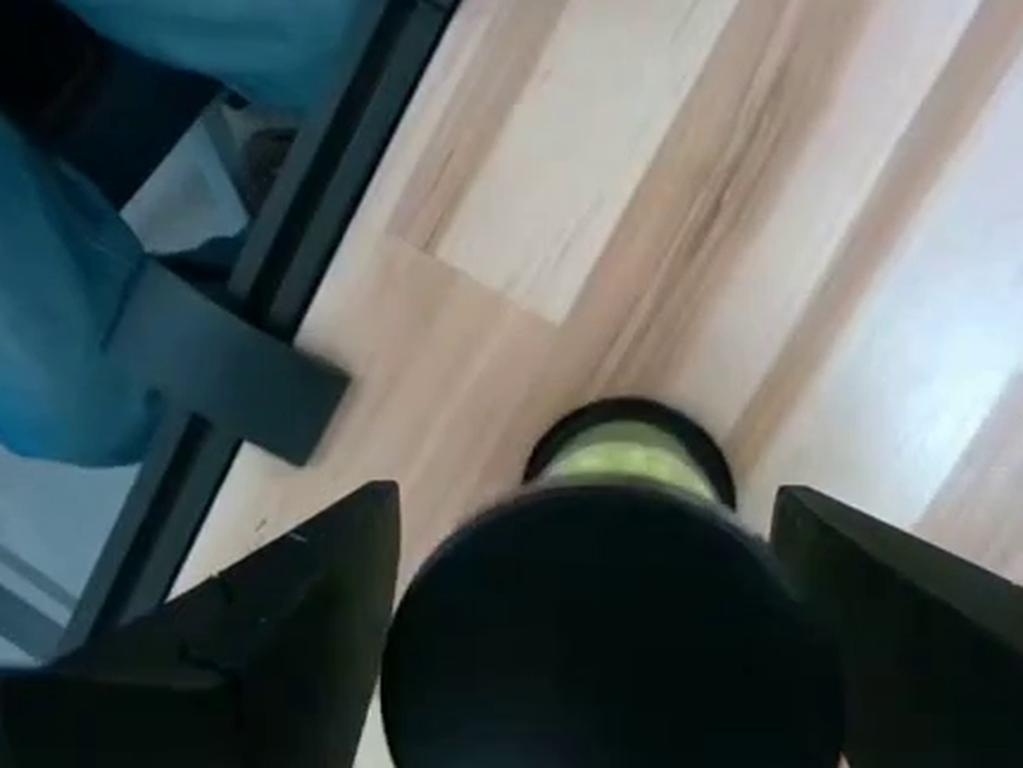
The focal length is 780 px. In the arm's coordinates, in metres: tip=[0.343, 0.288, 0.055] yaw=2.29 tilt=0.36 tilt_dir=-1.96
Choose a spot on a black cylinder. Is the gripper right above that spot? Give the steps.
Black cylinder: pixel (612, 664)
Where the gripper would land: (592, 518)
Error right in the image ≈ 0.005 m
Error up in the image ≈ -0.007 m
Image right, in the arm's axes = (cos(yaw), sin(yaw)) = (cos(2.29), sin(2.29)) = (-0.659, 0.752)
Image up, in the arm's axes = (-sin(yaw), cos(yaw)) = (-0.752, -0.659)
Move = error right × image right + error up × image up = 0.005 × (-0.659, 0.752) + (-0.007) × (-0.752, -0.659) = (0.002, 0.008) m
Target = tip + move = (0.343, 0.288) + (0.002, 0.008) = (0.345, 0.296) m
Distance to move = √(0.002² + 0.008²) = 0.008 m
Lined up (within 0.02 m)? 0.008 < 0.02, so yes
